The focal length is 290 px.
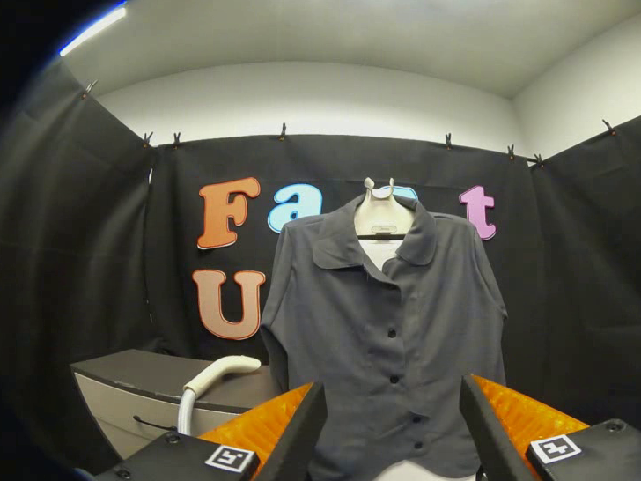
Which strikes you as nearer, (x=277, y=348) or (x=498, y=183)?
(x=277, y=348)

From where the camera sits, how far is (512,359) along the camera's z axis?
95.2 cm

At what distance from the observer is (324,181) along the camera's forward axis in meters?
1.25

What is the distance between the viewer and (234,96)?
174.0 centimetres

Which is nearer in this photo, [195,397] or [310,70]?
[195,397]

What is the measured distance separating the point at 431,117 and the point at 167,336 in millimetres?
2244

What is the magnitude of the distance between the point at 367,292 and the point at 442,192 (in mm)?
899

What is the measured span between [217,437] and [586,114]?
2.31 m

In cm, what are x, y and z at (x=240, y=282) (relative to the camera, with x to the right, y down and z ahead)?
(-34.1, 19.1, 117.4)

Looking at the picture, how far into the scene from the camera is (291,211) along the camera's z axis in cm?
122.7

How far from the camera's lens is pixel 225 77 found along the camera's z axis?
1.81 metres

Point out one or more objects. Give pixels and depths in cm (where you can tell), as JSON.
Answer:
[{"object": "dark grey button-front shirt", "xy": [386, 335], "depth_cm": 47.3}, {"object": "grey cabinet", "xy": [153, 388]}, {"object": "white dress form", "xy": [383, 218], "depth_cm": 57.1}, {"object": "white hose", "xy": [206, 383], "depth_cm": 51.5}]

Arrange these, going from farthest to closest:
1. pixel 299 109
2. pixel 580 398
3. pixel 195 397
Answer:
pixel 299 109, pixel 580 398, pixel 195 397

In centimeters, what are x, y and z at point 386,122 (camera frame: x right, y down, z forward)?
(40.3, -93.7, 178.4)

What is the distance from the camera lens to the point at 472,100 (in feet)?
6.26

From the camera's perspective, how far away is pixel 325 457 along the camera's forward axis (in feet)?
1.28

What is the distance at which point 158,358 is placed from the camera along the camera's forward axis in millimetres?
705

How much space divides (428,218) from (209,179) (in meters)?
1.08
